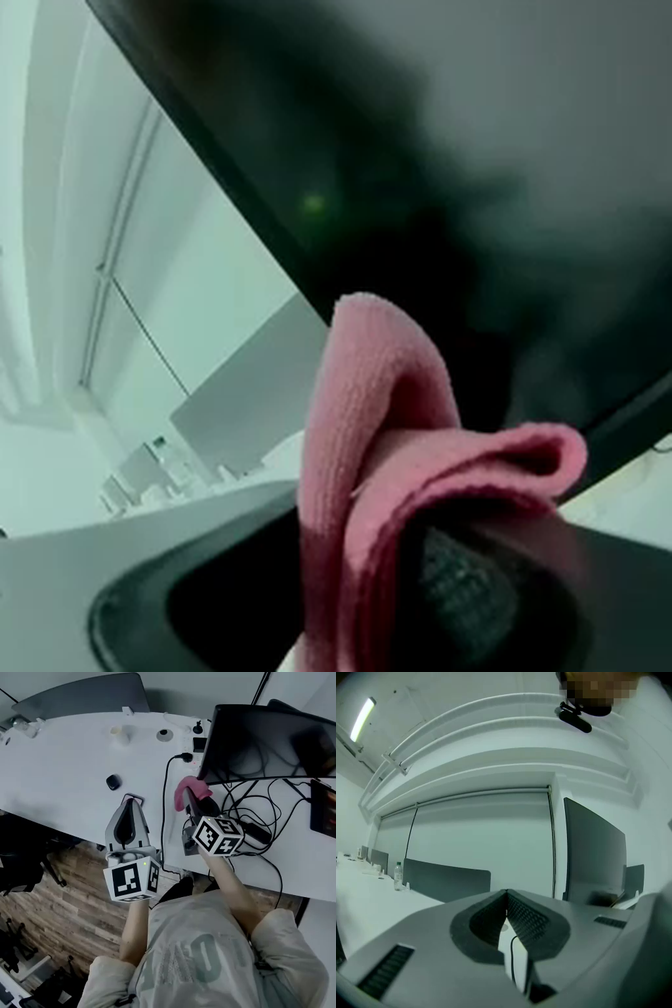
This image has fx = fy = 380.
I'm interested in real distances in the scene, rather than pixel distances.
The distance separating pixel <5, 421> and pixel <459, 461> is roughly 4.291 m.
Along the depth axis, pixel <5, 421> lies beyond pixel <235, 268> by 1.850 m.
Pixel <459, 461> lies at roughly 0.083 m from the camera.
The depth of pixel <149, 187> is 1.155 m.
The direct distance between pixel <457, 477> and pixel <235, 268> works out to 1.070 m.
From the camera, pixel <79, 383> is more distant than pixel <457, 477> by 2.896 m.
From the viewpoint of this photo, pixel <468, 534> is 0.073 m away.
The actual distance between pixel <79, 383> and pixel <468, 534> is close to 3.702 m.
